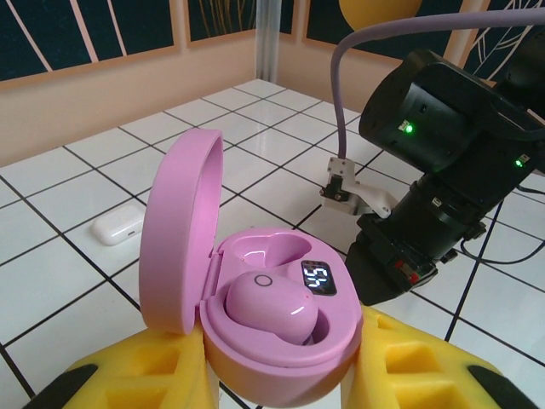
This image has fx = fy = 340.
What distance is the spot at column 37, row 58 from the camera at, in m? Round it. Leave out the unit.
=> 0.48
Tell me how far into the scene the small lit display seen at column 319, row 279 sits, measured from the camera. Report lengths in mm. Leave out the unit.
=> 91
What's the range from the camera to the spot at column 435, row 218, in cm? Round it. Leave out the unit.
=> 26
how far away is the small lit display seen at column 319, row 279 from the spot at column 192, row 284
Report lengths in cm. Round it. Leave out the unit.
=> 3
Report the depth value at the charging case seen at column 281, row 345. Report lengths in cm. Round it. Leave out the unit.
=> 7
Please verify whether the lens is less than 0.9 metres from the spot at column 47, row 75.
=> Yep.
